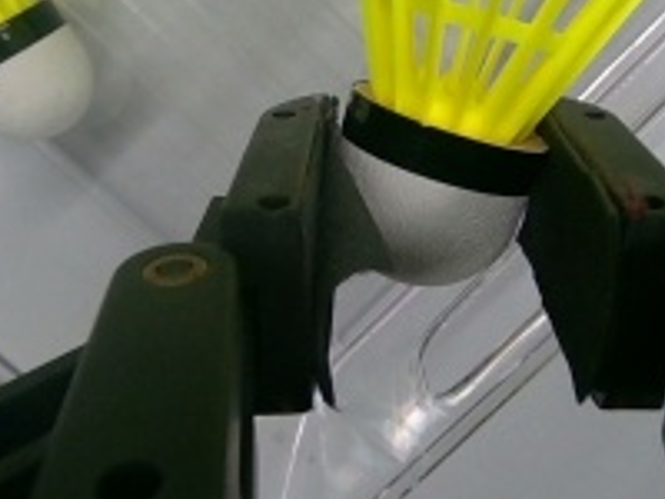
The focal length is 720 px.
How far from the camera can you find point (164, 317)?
7.1cm

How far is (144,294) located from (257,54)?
108 millimetres

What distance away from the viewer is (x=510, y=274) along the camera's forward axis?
0.598 feet

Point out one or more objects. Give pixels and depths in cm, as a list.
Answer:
- yellow shuttlecock [490, 4]: 8.3 cm

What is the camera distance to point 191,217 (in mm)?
180

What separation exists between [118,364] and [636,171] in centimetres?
6.2

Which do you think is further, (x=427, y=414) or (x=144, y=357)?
(x=427, y=414)

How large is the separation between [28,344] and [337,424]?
8.1 cm

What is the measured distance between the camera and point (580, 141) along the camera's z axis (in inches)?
3.65

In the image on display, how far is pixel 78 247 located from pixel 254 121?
5.4 cm

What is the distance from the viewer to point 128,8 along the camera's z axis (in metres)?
0.168

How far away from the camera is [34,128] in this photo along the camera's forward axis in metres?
0.151

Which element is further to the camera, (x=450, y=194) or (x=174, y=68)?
(x=174, y=68)

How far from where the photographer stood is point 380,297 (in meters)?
0.184

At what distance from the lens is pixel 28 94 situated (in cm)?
14.6

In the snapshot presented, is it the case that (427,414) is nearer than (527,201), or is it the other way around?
(527,201)

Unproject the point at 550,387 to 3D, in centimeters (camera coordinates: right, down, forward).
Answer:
(5.8, 3.7, 19.0)

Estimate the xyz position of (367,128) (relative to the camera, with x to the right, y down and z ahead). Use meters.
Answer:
(0.005, -0.016, 0.096)
